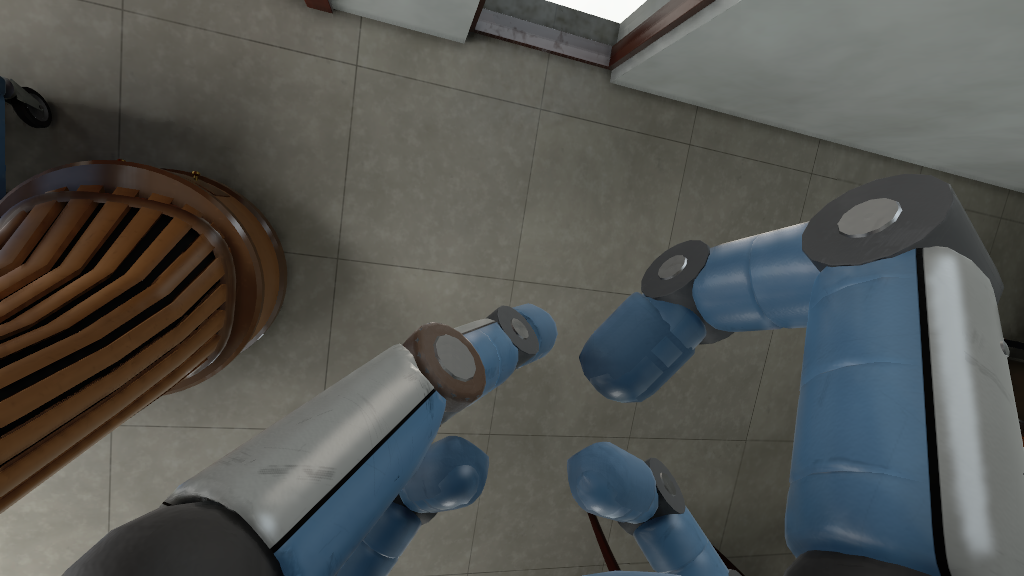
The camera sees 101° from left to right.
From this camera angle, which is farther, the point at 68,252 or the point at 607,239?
the point at 607,239

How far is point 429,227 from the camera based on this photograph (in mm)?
1470

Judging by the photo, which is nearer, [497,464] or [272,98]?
[272,98]

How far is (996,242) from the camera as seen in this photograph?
215.7cm

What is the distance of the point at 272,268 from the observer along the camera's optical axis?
4.126 ft

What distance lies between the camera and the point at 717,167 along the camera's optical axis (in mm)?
1700

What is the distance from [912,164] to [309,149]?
8.290ft

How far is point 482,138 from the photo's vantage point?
1462mm

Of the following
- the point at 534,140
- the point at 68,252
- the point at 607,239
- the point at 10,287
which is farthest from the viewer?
the point at 607,239

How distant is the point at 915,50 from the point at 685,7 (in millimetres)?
549

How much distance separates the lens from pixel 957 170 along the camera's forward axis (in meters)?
1.938

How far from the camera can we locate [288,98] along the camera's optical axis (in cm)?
130.3

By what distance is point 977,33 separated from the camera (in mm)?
923

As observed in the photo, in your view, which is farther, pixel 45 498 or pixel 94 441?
pixel 45 498

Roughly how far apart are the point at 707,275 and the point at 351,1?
1484 mm

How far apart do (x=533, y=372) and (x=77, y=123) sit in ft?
5.203

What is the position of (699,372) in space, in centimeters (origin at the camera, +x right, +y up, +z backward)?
(81.2, -36.6, -185.1)

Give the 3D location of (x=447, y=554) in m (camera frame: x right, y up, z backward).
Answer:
(-0.258, -1.064, -1.706)

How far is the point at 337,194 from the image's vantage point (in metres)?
1.383

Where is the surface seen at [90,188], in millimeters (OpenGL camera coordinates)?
(-976, 231, -990)

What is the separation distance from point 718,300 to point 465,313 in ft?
4.846

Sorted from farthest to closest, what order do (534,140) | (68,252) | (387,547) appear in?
(534,140) → (68,252) → (387,547)

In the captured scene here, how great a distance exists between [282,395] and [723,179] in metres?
1.833
